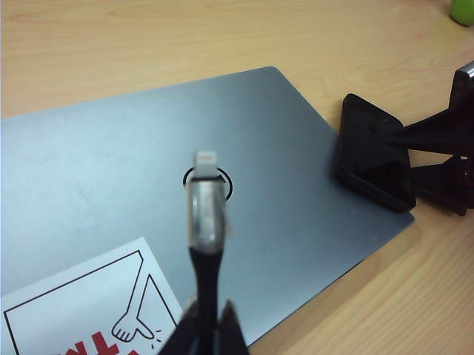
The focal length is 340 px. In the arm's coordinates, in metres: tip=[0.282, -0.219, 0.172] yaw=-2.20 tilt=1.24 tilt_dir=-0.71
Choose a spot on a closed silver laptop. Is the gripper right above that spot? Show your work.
Closed silver laptop: pixel (149, 170)
Going straight down, the gripper lands: below the image
Gap right in the image ≈ -0.041 m
Gap up in the image ≈ 0.142 m
Image right, in the arm's axes = (cos(yaw), sin(yaw)) = (cos(-2.20), sin(-2.20)) = (-0.589, -0.808)
Image up, in the arm's axes = (-sin(yaw), cos(yaw)) = (0.808, -0.589)
Move = gap right · image right + gap up · image up = -0.041 · (-0.589, -0.808) + 0.142 · (0.808, -0.589) = (0.139, -0.051) m
New position = tip + move = (0.282, -0.219) + (0.139, -0.051) = (0.421, -0.270) m
Distance to move = √(0.139² + (-0.051)²) = 0.148 m
Lined up (within 0.02 m)? 0.148 ≥ 0.02, so no
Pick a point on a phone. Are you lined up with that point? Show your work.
Phone: pixel (370, 151)
Going straight down, the gripper lands: below the image
Gap right in the image ≈ 0.161 m
Gap up in the image ≈ 0.209 m
Image right, in the arm's axes = (cos(yaw), sin(yaw)) = (cos(-2.20), sin(-2.20)) = (-0.589, -0.808)
Image up, in the arm's axes = (-sin(yaw), cos(yaw)) = (0.808, -0.589)
Move = gap right · image right + gap up · image up = 0.161 · (-0.589, -0.808) + 0.209 · (0.808, -0.589) = (0.074, -0.253) m
New position = tip + move = (0.282, -0.219) + (0.074, -0.253) = (0.356, -0.472) m
Distance to move = √(0.074² + (-0.253)²) = 0.264 m
Lined up (within 0.02 m)? 0.264 ≥ 0.02, so no
